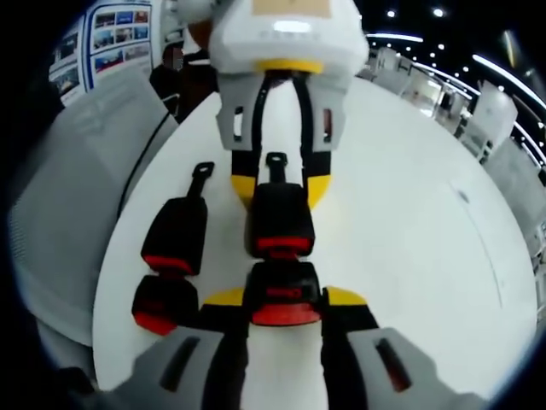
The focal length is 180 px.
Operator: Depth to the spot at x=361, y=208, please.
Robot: 19.7 centimeters
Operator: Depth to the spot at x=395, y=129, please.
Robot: 39.6 centimeters
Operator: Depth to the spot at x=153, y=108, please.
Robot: 25.8 centimeters
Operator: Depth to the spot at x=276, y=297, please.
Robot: 10.9 centimeters
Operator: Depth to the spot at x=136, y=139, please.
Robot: 22.6 centimeters
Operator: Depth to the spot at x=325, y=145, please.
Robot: 13.5 centimeters
